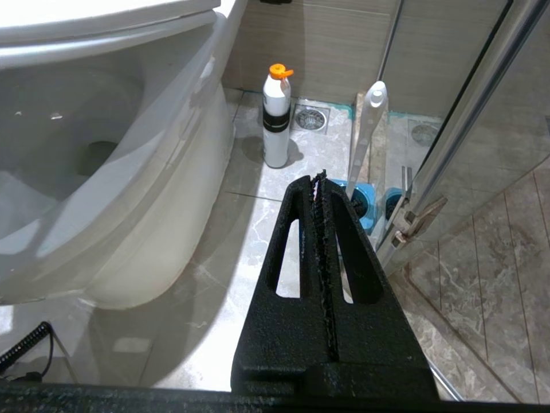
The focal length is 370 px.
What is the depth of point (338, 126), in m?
1.024
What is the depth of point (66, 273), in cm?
40.7
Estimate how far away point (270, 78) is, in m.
0.739
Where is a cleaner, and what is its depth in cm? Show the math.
Pixel: (277, 114)
Endpoints: (262, 115), (290, 116)
Span in the image = √((290 − 262)² + (116 − 115)²) = 28 px
Physical span ≈ 6.1 cm
Depth = focal length × physical span ÷ span in the image = 370 × 6.1 ÷ 28 = 80.6 cm
